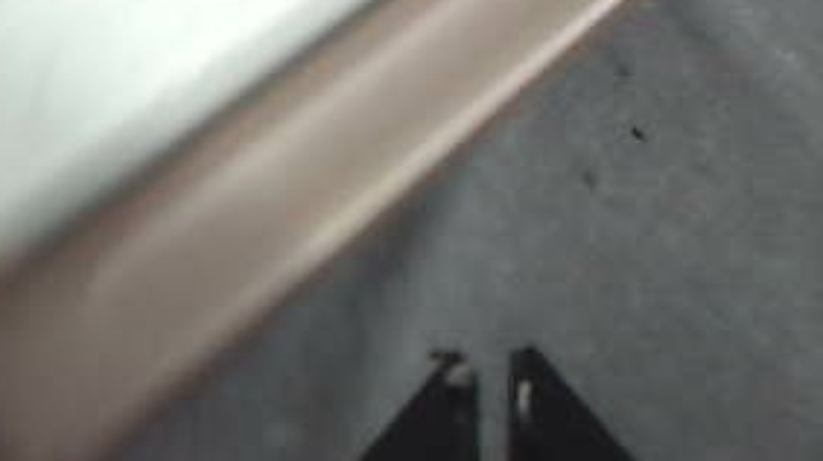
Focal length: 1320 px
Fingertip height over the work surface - 9.7 in.
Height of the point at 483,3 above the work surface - 7.7 in.
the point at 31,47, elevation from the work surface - 8.2 in.
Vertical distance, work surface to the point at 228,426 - 0.0 in.
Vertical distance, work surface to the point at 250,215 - 7.7 in.
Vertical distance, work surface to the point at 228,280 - 7.7 in.
